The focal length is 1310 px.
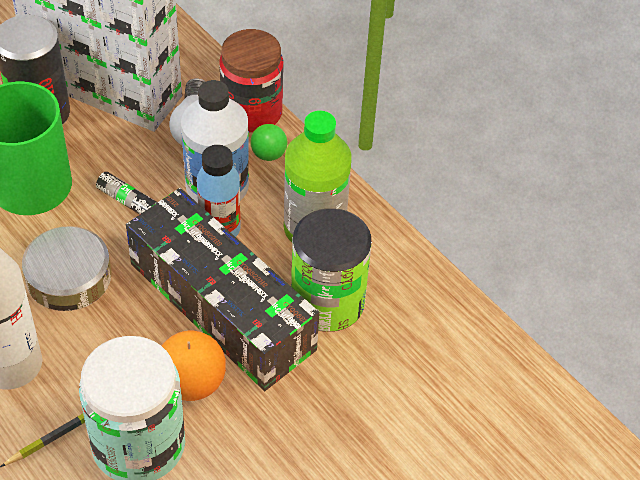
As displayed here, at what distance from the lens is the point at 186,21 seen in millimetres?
1544

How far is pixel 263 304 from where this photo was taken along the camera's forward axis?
122.3cm

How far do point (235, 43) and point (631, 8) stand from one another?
5.534ft

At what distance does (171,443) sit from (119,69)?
0.434 m

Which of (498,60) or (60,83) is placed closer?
(60,83)

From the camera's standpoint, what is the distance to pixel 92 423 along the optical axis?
1.112 metres

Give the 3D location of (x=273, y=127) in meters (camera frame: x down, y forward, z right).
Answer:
(-0.120, 1.397, -0.050)

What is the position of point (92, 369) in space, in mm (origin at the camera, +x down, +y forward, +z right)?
(110, 1109, -193)

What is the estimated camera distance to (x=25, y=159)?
1.294m

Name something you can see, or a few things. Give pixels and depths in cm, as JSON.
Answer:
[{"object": "can", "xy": [33, 56], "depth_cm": 133.5}]

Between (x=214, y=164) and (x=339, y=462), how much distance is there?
1.013 feet

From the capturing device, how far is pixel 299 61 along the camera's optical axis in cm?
272.2

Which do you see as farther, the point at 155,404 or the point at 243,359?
the point at 243,359

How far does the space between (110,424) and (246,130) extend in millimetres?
357

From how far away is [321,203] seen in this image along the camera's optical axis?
4.217 ft

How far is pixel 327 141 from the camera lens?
1.241 meters

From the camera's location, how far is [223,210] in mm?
1307

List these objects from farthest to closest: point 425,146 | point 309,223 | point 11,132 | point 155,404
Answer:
point 425,146
point 11,132
point 309,223
point 155,404
